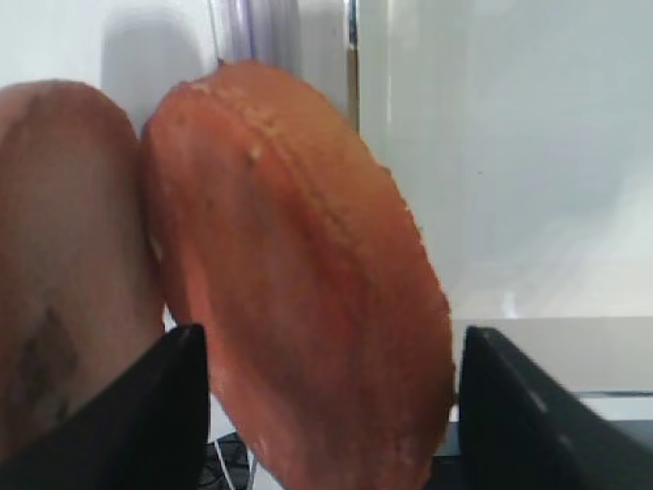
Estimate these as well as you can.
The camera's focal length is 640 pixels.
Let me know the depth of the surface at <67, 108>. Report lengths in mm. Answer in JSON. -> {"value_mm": 123}
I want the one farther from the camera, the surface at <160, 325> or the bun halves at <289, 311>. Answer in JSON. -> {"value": "surface at <160, 325>"}
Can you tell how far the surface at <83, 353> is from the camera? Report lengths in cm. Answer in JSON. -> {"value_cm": 12.2}
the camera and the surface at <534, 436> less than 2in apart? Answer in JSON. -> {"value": false}
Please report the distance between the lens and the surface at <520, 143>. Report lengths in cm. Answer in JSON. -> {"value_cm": 17.3}
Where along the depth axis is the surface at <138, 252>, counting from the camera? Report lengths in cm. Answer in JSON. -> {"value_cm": 15.1}
